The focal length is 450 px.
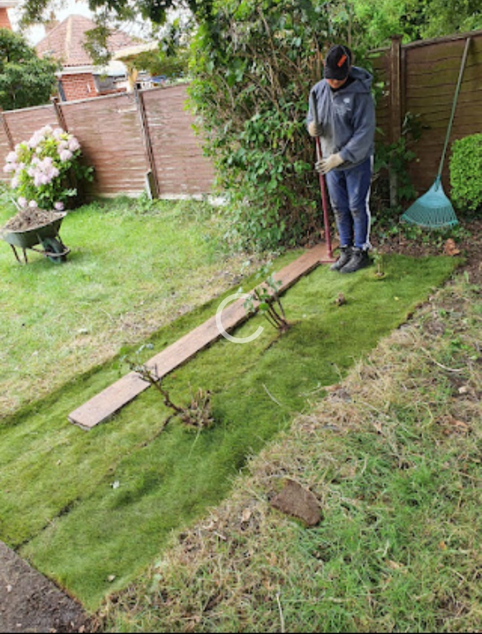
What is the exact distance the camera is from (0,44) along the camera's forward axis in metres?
13.2

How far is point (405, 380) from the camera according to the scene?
2580 millimetres

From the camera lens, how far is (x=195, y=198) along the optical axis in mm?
7344

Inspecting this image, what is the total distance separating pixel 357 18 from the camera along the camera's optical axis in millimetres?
4590

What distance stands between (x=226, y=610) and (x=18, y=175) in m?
8.41

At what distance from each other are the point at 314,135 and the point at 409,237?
141cm

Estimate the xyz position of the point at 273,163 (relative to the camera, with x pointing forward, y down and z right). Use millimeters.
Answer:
(4355, -1479, 316)

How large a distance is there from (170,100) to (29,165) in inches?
116

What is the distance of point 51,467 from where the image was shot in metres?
2.54

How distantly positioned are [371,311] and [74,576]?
2.52 metres

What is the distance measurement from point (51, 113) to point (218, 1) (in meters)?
6.45

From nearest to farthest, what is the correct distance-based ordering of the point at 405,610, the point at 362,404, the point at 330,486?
1. the point at 405,610
2. the point at 330,486
3. the point at 362,404

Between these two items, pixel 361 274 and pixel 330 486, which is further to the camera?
pixel 361 274

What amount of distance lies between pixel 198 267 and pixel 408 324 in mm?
2556

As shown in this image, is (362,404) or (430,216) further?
(430,216)

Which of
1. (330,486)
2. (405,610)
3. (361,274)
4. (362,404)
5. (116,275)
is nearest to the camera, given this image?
(405,610)

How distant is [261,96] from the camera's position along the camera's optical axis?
4441mm

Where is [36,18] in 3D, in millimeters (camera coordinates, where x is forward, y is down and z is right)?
(1814, -1203, -822)

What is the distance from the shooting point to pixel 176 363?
323cm

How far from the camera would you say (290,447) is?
2.29 metres

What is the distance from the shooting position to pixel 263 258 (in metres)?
4.89

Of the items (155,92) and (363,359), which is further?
(155,92)

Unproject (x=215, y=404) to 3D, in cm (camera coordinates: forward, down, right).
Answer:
(276, 53, -16)
